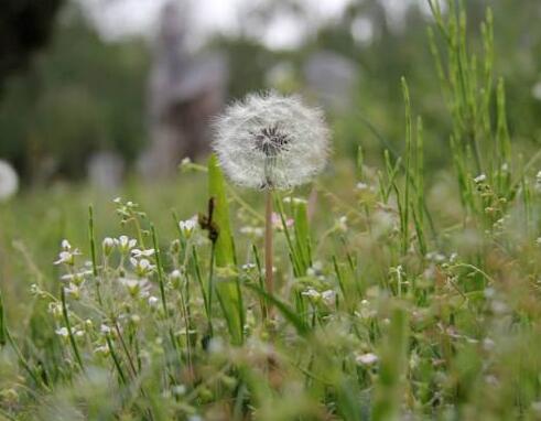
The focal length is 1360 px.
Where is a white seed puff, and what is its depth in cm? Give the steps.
Location: (271, 141)
Endpoints: (214, 139), (327, 143)
Apparent size = sqrt((327 - 214)^2 + (143 - 139)^2) = 113 px
Actual size ≈ 4.6 cm
Distance = focal length * actual size / apparent size = 1360 * 4.6 / 113 = 55.4 cm
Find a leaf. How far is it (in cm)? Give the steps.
Location: (224, 251)
Endpoints: (213, 154), (237, 342)
Apparent size = sqrt((237 - 213)^2 + (342 - 154)^2) = 190 px
Actual size ≈ 7.5 cm
Distance = focal length * actual size / apparent size = 1360 * 7.5 / 190 = 53.7 cm
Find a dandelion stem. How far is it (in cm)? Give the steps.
Location: (268, 244)
Endpoints: (268, 189), (269, 294)
Apparent size = sqrt((269 - 268)^2 + (294 - 189)^2) = 105 px
Actual size ≈ 4.0 cm
Distance = focal length * actual size / apparent size = 1360 * 4.0 / 105 = 51.8 cm
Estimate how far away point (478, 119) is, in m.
0.68
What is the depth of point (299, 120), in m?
0.55
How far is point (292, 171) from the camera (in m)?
0.55
